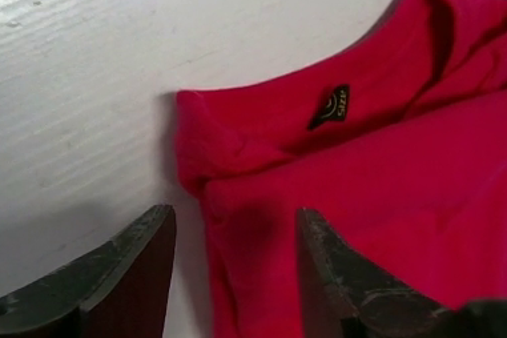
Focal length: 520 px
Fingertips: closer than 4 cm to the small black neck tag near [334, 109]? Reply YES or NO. NO.
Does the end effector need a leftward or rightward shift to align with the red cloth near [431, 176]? right
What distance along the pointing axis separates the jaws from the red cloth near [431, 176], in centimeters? 5.2
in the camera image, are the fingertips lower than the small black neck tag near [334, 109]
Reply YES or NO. YES.
